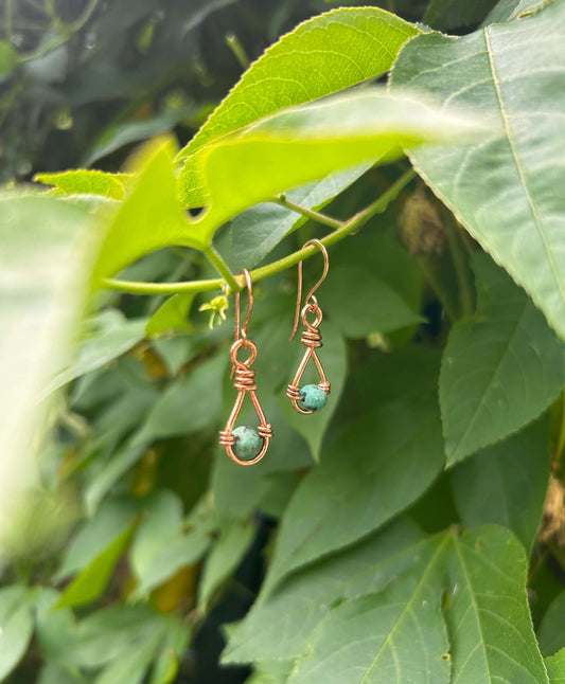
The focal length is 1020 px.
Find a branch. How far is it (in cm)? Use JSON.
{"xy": [276, 265], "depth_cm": 22.8}
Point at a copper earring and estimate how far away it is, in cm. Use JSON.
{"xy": [245, 383], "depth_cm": 23.4}
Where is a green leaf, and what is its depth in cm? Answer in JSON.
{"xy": [317, 146], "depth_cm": 15.0}
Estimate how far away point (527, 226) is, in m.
0.174
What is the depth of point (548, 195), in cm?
17.6
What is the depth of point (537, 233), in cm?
17.2
